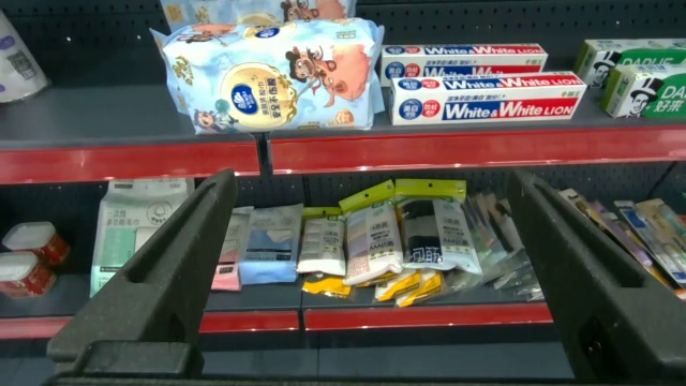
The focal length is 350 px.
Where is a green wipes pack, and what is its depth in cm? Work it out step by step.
Location: (646, 87)
Edges: (643, 65), (643, 116)
Size in pixels = 116 − 65 = 51 px
Real size ≈ 5.7 cm
Distance from the camera = focal length × real size ÷ size in pixels = 350 × 5.7 ÷ 51 = 39.1 cm
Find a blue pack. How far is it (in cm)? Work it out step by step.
Location: (284, 75)
Edges: (272, 26), (275, 129)
Size in pixels = √((275 − 272)² + (129 − 26)²) = 103 px
Real size ≈ 10.5 cm
Distance from the camera = focal length × real size ÷ size in pixels = 350 × 10.5 ÷ 103 = 35.7 cm
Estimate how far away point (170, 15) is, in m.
0.489
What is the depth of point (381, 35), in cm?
36.3
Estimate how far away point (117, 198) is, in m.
0.765
